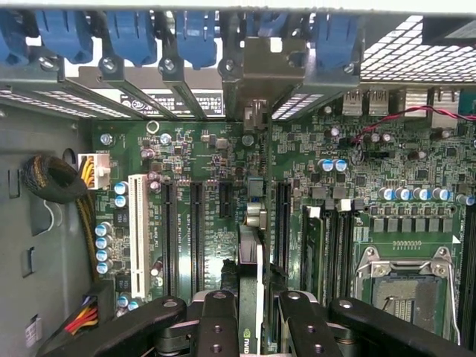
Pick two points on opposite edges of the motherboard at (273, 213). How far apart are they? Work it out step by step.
Physical size ~ 27.6 cm
Edges: (96, 201), (467, 228)
Size in pixels = sqrt((467 - 96)**2 + (228 - 201)**2) = 372 px
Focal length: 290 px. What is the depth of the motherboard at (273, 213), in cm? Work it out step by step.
Distance = focal length * physical size / size in pixels = 290 * 27.6 / 372 = 21.5 cm
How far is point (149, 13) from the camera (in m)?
0.09
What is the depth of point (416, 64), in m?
0.14
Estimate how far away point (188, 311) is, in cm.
10.0
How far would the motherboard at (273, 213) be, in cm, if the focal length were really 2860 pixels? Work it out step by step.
Distance = focal length * physical size / size in pixels = 2860 * 27.6 / 372 = 212.2 cm
